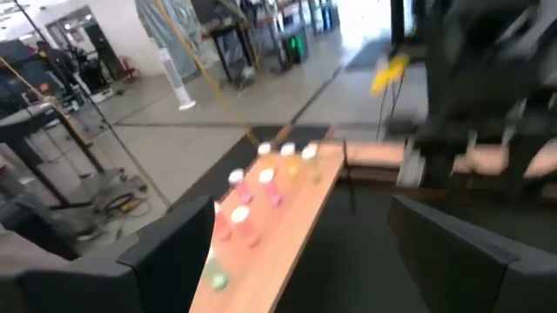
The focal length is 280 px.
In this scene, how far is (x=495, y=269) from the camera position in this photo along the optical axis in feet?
0.20

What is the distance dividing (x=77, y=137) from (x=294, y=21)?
3.94 meters

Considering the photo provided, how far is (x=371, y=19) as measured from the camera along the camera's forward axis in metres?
5.45

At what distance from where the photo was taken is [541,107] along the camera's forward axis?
10.35 inches

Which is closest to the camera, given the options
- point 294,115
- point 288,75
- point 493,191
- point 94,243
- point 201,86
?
point 493,191

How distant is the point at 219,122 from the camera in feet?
11.96

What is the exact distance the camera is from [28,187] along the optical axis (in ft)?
7.00

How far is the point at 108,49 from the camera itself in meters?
5.91

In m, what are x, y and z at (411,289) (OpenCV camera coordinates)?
(0.218, 0.218, 0.467)

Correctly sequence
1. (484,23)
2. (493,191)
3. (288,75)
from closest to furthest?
(484,23) < (493,191) < (288,75)

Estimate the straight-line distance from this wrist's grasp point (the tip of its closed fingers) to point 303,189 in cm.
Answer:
41.6

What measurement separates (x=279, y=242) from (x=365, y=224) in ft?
0.83

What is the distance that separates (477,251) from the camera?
0.218ft

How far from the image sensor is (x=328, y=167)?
55.9 centimetres

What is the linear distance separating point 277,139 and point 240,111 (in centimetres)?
113.0

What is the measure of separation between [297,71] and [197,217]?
462.7cm

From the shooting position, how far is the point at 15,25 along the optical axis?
13.905ft

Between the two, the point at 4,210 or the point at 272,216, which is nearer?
the point at 272,216

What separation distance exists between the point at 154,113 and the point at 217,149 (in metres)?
2.35

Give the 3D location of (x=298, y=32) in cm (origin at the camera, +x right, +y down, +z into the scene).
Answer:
(30.8, -213.4, 473.3)

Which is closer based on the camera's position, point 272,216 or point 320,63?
point 272,216

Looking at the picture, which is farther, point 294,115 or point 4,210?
point 294,115

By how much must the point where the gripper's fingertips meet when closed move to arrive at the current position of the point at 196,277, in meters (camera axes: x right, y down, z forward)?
(-0.036, 0.017, -0.025)

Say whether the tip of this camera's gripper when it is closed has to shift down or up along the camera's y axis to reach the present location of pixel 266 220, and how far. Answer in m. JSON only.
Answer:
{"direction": "down", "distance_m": 0.085}

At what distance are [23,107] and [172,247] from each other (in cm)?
284.1

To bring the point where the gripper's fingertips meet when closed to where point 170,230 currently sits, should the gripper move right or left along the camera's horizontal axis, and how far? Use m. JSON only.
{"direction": "left", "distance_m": 0.039}

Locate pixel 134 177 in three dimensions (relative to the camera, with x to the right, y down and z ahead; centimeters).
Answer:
(-150.9, 19.3, 289.5)
